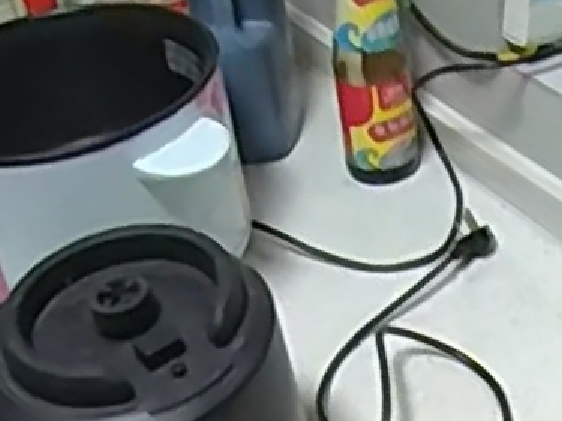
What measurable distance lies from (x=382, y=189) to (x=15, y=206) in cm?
34.0

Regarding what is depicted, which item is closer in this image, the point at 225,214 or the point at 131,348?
the point at 131,348

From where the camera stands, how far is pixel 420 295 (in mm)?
886

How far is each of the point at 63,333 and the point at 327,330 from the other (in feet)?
0.852

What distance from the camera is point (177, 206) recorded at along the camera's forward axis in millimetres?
827

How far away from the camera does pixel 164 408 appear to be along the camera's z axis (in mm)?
578

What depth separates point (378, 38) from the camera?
0.943 meters

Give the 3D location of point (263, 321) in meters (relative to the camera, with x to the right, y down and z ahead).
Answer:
(-0.009, 0.061, 0.621)

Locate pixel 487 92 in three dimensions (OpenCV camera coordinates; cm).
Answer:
(17.8, -10.2, 93.6)

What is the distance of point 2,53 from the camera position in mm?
964

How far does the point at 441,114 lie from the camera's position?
98.6cm

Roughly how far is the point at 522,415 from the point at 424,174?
0.304 metres

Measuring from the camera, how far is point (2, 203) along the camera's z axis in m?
0.804

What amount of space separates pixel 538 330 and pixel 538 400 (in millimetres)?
76

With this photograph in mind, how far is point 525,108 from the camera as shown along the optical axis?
0.911 m

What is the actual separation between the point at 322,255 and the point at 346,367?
0.134 metres

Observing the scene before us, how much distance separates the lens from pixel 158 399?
582 millimetres

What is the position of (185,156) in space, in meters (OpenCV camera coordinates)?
(-0.069, -0.040, 0.823)

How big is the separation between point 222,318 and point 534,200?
0.423 meters
